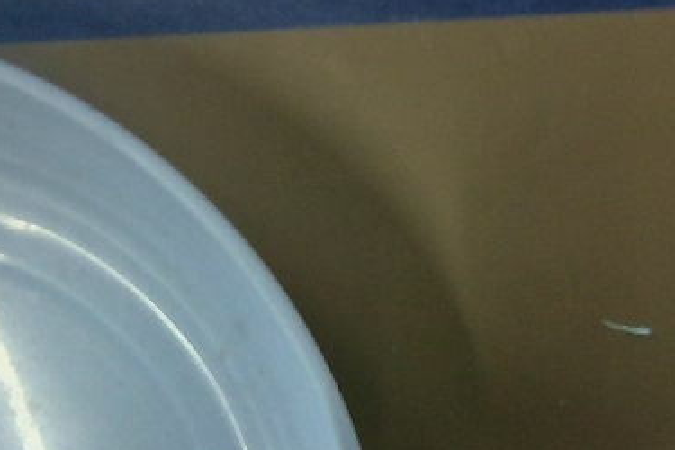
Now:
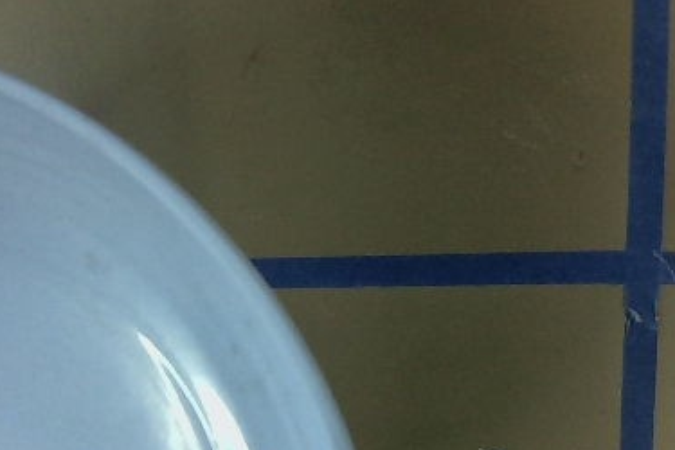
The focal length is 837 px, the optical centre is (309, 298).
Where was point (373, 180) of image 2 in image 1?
out of view
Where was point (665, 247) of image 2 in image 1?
out of view
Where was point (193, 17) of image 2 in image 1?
out of view
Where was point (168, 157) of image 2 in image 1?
out of view
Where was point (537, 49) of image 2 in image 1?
out of view
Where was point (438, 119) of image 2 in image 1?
out of view
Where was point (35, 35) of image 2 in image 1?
out of view
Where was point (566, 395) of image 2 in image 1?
out of view
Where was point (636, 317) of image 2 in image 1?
out of view
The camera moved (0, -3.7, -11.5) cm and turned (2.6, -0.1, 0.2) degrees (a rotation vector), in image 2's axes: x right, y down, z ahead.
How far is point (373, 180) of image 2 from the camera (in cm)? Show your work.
Match in image 1: out of view, so can't triangulate
Depth by eye ≈ 25.5 cm
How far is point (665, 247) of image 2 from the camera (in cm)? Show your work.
Match in image 1: out of view, so can't triangulate
Depth by eye ≈ 24.5 cm
